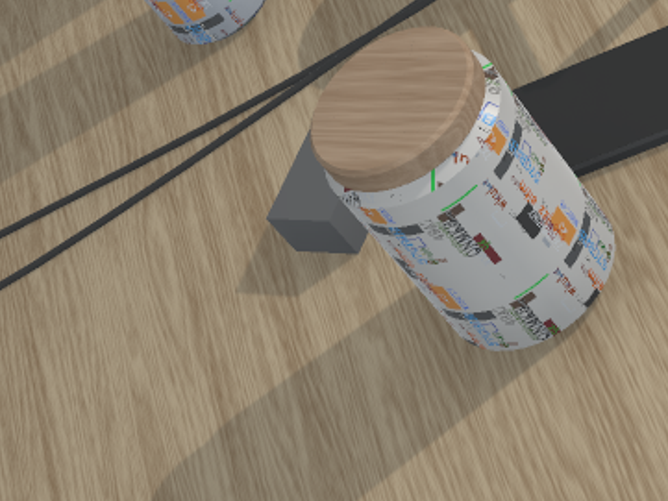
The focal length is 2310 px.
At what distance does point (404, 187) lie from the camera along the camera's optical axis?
0.967 m

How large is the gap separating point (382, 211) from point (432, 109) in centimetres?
4.9

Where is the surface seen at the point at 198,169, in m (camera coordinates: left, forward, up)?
(0.073, 1.251, 0.044)

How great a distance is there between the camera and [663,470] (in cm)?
96.7

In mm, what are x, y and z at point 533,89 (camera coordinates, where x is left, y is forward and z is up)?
(-97, 1135, 78)

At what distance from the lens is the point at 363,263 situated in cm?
113.8

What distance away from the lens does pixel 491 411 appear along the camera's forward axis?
1.037 meters

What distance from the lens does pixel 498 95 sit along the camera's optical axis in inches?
38.41

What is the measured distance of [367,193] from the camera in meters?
0.977

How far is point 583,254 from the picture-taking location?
1024mm

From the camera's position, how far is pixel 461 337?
41.91 inches

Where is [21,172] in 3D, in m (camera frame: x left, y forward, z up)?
(0.181, 1.337, 0.045)

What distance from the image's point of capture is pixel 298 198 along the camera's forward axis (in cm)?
114.7
